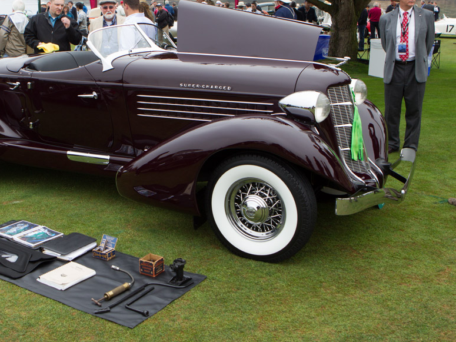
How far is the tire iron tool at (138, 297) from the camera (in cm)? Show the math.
Opposite edges: (150, 286), (145, 316)
True size parallel to the image plane ≈ 18.3 cm
Size in the image = √((150 - 145)² + (316 - 286)²) = 30 px
Focal length ≈ 490 px
Distance from the camera = focal length · true size / size in the image = 490 · 18.3 / 30 = 298.9 cm
